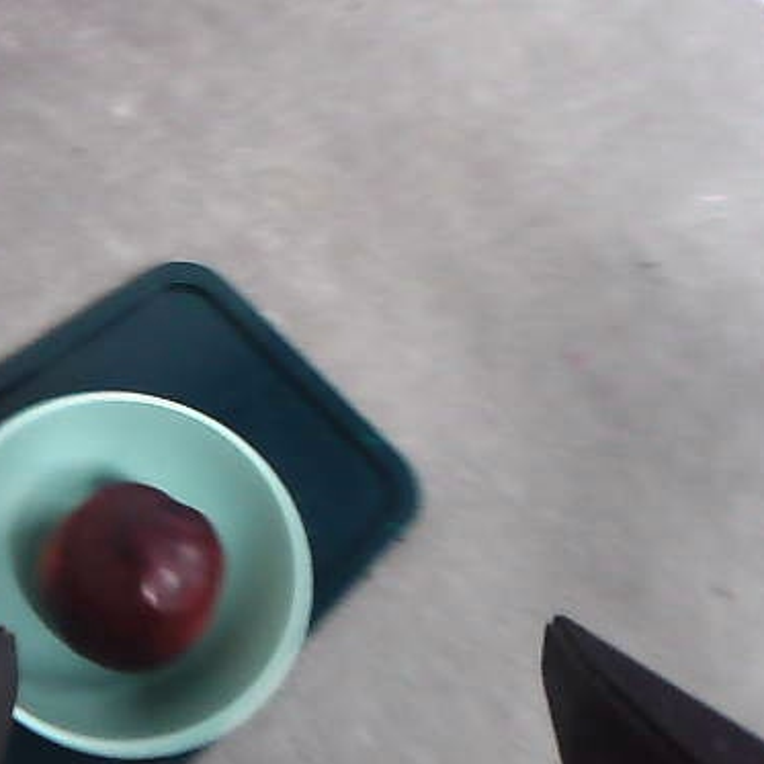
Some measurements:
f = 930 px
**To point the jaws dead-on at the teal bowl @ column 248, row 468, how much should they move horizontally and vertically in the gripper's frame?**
1.4 cm left; 6.3 cm down

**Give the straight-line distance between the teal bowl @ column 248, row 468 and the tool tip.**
about 21.8 cm

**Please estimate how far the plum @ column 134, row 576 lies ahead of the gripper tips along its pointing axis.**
about 16.2 cm

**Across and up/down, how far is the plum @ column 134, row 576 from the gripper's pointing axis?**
5.0 cm left; 8.2 cm down

